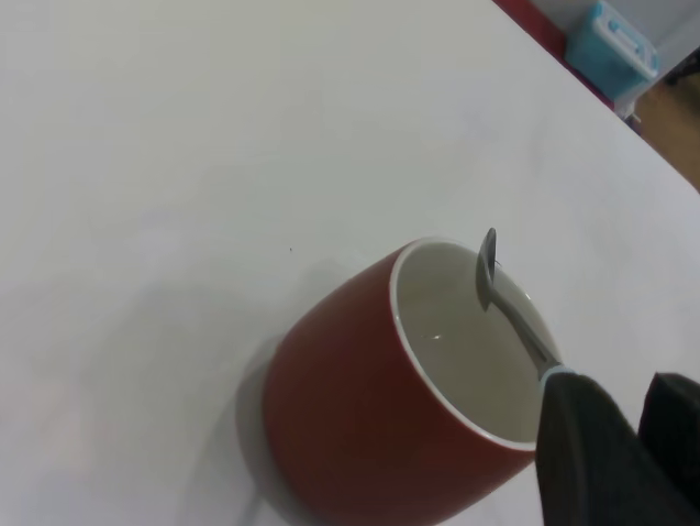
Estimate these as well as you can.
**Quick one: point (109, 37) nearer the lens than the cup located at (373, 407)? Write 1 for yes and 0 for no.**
0

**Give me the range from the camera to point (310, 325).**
22.7cm.

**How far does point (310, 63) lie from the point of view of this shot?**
39.6cm.

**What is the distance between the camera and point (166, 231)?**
27.1cm.

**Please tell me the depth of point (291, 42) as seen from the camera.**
39.7cm.

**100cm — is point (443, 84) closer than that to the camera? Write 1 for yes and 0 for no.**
1

